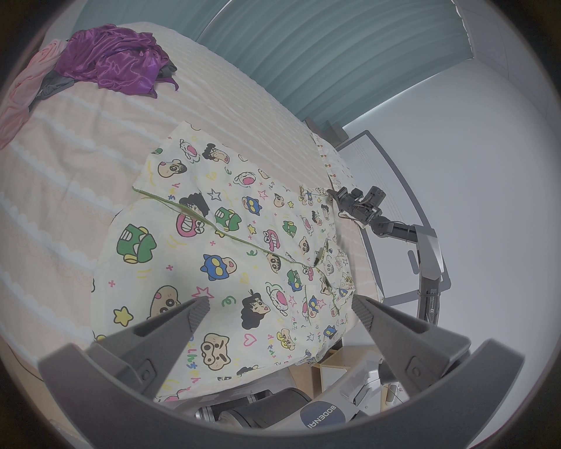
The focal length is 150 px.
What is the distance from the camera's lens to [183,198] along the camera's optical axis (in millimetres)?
195

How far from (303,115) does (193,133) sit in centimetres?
158.0

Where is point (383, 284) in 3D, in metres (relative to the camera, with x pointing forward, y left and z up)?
(0.825, -0.674, -0.392)

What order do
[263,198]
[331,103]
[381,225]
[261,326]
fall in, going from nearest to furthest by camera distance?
[261,326] → [263,198] → [381,225] → [331,103]

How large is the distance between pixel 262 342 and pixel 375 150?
4.988ft

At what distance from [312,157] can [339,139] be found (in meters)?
0.84

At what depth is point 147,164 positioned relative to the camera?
17.6 centimetres

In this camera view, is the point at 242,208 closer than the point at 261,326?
No

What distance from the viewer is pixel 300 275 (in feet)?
1.12

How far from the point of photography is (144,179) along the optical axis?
0.17 m

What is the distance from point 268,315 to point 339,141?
1.67 metres

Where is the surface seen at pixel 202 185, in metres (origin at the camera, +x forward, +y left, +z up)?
(0.248, 0.137, 0.069)

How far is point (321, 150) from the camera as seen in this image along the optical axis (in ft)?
3.31

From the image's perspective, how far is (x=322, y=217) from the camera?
522 millimetres

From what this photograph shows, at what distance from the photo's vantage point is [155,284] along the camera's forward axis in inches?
5.57

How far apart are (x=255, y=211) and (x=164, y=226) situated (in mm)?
185

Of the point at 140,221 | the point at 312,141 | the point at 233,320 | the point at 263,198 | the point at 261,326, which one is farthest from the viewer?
the point at 312,141

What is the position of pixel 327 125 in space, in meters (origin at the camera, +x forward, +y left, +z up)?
(1.528, -0.556, 1.151)

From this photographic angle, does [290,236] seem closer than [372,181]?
Yes

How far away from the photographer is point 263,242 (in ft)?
0.97

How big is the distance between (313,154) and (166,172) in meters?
0.90

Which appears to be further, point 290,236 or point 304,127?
point 304,127

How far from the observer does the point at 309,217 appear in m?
0.47
